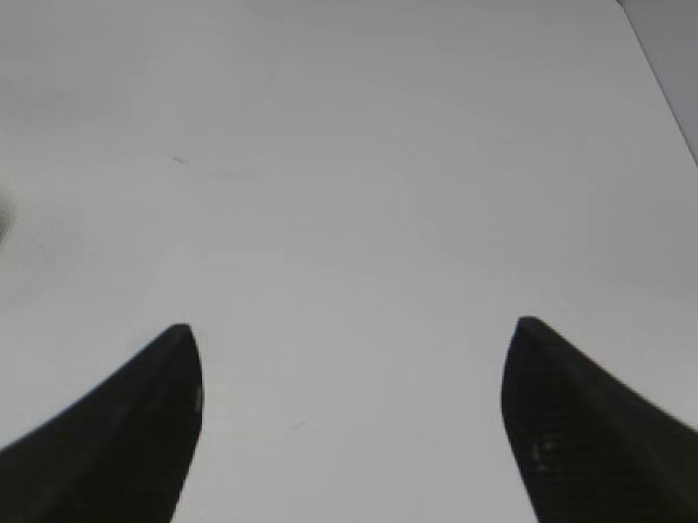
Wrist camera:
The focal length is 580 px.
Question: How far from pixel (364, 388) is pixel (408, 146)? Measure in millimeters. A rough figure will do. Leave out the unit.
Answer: 206

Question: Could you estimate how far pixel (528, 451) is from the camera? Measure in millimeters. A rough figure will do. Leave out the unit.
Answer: 110

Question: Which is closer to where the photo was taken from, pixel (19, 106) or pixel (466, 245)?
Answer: pixel (466, 245)

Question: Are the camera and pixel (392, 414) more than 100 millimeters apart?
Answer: Yep

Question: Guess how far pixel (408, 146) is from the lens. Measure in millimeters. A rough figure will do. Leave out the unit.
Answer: 458

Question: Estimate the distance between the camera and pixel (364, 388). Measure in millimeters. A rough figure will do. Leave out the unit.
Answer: 339

